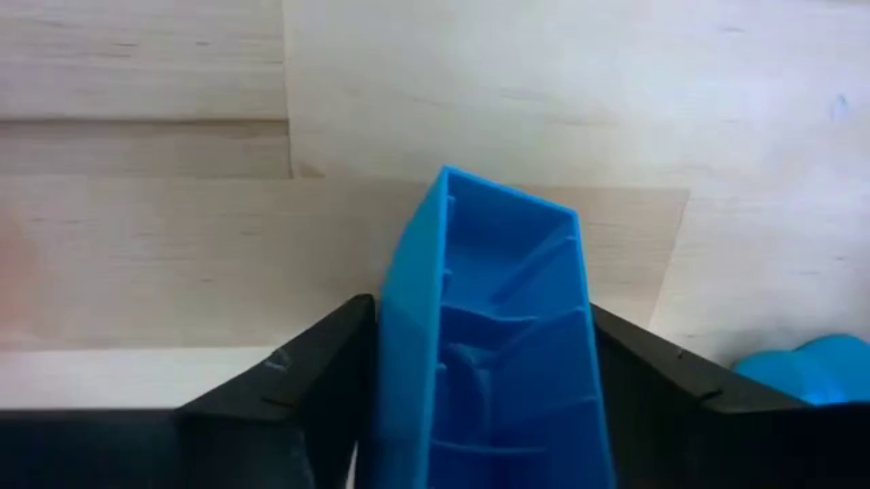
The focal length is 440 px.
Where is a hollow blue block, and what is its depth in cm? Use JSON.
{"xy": [491, 408], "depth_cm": 9.5}
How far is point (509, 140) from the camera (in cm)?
10.1
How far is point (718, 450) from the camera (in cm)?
5.5
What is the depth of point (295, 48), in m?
0.088
